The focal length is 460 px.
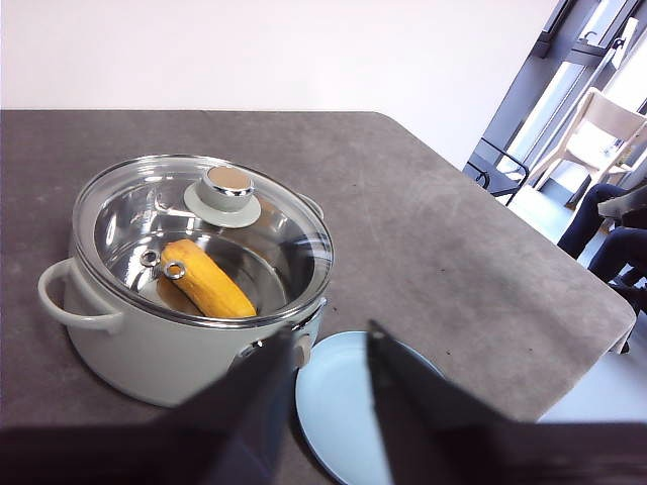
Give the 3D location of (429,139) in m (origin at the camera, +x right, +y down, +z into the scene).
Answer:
(0.326, -0.344, 1.530)

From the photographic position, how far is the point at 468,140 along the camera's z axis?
171.6cm

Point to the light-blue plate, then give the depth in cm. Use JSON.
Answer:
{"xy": [339, 405], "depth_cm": 48.5}

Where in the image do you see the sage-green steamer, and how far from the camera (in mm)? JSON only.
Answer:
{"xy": [153, 345], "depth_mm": 362}

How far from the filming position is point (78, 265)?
369 mm

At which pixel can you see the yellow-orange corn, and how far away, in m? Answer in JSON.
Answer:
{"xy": [207, 280], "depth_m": 0.449}

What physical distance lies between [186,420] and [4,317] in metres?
0.476

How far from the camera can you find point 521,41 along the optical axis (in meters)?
1.471

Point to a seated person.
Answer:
(607,216)

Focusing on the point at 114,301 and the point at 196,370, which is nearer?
the point at 114,301

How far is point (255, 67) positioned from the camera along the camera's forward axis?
3.054 feet

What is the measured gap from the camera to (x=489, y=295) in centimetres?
75.2

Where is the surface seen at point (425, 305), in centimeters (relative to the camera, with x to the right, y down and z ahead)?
(13.8, 9.2, 67.6)

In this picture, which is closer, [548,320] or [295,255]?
[295,255]

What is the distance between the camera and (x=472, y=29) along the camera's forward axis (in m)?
1.278

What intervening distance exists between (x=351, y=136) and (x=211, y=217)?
710mm

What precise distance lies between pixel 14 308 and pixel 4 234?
0.114m

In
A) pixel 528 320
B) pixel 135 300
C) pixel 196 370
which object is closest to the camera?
pixel 135 300

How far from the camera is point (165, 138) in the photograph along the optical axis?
785 millimetres

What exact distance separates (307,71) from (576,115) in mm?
2440

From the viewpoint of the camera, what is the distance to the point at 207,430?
0.068 metres
